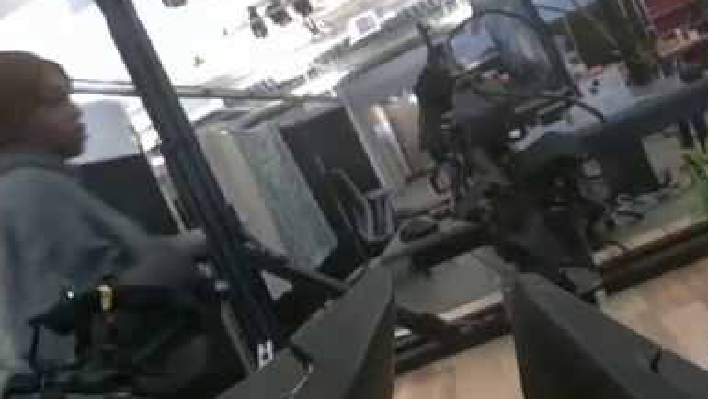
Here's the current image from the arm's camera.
Operator: Find the depth of point [688, 287]. No need to be exact. Write numbers in words.
Robot: six hundred thirty-one millimetres
Operator: For the log: distance between point [705, 184] and point [269, 89]? No need to be exact. Write numbers in words.
Robot: four thousand five hundred thirty-nine millimetres
Operator: In this picture, how far from the camera is point [705, 184]? No need to be exact. Write numbers in words.
Robot: five hundred sixty-nine millimetres
